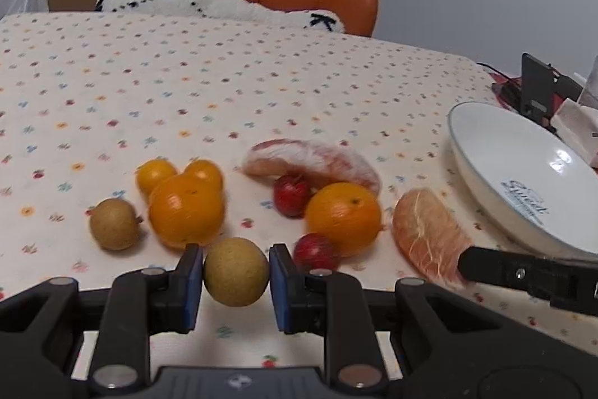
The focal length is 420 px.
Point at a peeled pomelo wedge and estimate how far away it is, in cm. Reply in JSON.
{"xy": [310, 162], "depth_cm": 23.6}
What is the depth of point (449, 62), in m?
0.574
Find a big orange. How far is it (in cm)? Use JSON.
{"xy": [187, 211], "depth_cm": 19.9}
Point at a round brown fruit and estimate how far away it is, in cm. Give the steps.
Location: (235, 271)
Edge pixels: (237, 237), (237, 307)
Span in pixels = 307 - 237 = 70 px
Actual span: about 2.5 cm
Distance = focal length * actual span / span in pixels = 420 * 2.5 / 70 = 15.0 cm
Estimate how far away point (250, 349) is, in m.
0.175
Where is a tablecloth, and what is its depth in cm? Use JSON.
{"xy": [74, 94], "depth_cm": 31.6}
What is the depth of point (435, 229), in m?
0.216
